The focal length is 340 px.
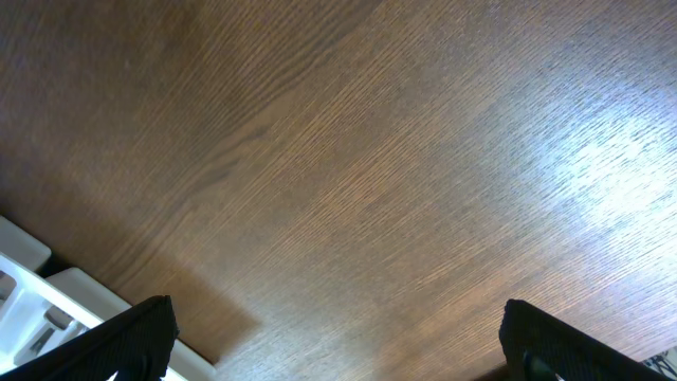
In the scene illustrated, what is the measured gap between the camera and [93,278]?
342 millimetres

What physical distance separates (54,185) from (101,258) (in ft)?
0.261

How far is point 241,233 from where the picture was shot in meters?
0.302

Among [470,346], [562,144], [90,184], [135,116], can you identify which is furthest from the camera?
[470,346]

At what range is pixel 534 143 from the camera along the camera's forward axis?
244 millimetres

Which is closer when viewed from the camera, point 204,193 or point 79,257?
point 204,193

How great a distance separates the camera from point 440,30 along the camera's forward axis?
0.730 feet

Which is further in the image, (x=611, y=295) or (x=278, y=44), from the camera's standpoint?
(x=611, y=295)

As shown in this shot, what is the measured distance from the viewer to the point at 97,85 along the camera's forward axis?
26.4 centimetres

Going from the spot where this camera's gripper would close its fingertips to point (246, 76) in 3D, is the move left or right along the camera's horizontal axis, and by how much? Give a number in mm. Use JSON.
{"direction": "left", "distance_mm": 64}

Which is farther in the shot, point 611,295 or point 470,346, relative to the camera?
point 470,346

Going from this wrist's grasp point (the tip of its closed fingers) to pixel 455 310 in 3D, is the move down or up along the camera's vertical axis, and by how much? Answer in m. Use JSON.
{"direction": "down", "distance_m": 0.075}

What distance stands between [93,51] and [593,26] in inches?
13.57

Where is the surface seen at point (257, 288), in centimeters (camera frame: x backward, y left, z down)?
(-32.4, 7.4, 9.4)

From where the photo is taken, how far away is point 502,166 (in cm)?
25.3

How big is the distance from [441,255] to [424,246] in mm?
17

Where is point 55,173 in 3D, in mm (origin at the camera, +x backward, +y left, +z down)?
(-300, 247, -14)

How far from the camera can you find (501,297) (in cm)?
29.9

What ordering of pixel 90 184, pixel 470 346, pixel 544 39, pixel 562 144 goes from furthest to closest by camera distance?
pixel 470 346
pixel 90 184
pixel 562 144
pixel 544 39

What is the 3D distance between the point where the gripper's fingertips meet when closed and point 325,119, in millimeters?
182

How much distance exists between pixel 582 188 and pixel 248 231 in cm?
26.7

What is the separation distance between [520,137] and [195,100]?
0.241m

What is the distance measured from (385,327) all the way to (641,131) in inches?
9.97

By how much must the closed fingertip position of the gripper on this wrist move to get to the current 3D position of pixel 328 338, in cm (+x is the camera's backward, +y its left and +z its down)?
(-24.4, 0.7, 11.3)

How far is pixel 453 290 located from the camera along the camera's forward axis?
301mm

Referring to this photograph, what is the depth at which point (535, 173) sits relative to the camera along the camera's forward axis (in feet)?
0.827

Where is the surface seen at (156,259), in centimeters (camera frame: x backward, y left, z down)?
(-32.5, 17.1, 6.7)
